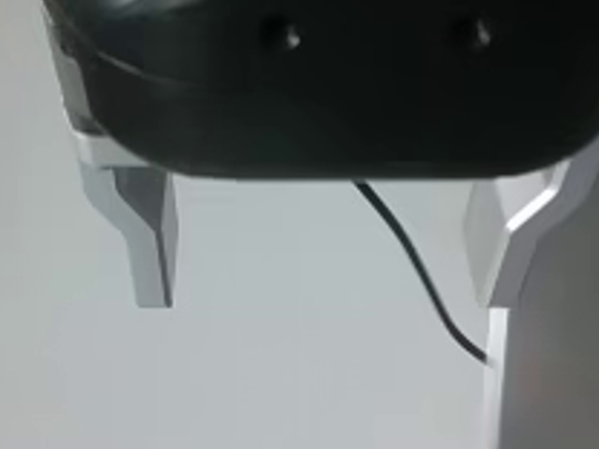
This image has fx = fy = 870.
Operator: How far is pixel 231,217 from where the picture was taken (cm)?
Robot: Looks like 44.8 centimetres.
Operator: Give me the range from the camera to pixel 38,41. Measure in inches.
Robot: 19.8 inches from the camera.
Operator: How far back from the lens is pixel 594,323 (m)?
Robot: It's roughly 0.347 metres from the lens.
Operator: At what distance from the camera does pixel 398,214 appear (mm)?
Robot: 422 millimetres.
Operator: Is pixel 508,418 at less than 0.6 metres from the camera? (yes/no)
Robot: yes
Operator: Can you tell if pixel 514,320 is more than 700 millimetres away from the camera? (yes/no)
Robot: no
